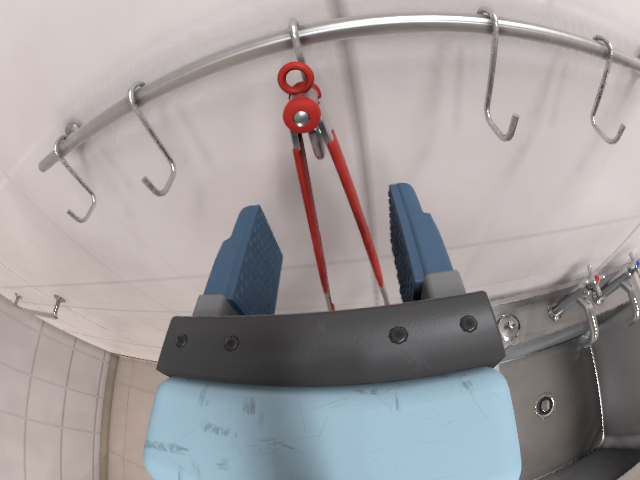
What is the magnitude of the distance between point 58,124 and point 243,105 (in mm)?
194

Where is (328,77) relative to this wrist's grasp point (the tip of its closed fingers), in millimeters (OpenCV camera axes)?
(1, -100, 25)

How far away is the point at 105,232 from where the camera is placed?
0.958 ft

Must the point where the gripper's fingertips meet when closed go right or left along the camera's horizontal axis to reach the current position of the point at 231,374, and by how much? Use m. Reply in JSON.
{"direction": "left", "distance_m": 0.027}

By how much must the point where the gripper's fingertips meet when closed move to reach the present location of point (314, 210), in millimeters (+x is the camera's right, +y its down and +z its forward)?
(-8, -10, 34)

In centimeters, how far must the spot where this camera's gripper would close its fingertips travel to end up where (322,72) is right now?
10.4

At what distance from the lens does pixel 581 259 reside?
37.3cm

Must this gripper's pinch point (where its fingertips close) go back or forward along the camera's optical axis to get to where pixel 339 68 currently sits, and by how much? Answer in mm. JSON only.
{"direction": "forward", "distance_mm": 20}

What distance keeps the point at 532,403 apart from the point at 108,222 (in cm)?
114.0

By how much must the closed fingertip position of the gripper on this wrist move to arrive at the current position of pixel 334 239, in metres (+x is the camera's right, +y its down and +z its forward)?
(0.012, 0.007, 0.178)

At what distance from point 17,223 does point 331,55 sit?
1.870 feet

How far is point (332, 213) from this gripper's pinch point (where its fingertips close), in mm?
142

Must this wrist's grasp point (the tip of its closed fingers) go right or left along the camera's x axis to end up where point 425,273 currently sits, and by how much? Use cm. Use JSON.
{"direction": "right", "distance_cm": 2.7}

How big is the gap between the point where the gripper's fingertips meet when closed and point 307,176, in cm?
3.0

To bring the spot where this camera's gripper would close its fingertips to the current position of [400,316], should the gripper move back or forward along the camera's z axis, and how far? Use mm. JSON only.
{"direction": "back", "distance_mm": 69}

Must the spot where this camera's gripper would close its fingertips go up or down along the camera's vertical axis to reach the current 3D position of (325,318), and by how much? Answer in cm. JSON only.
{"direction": "down", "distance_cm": 2.8}

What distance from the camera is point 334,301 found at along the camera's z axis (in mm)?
463

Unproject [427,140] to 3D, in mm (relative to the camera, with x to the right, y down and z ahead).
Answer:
(87, -80, 196)

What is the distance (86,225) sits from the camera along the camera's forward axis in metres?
0.278

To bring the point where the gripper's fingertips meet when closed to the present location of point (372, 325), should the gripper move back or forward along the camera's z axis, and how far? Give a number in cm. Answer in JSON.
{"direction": "back", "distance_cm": 6.9}
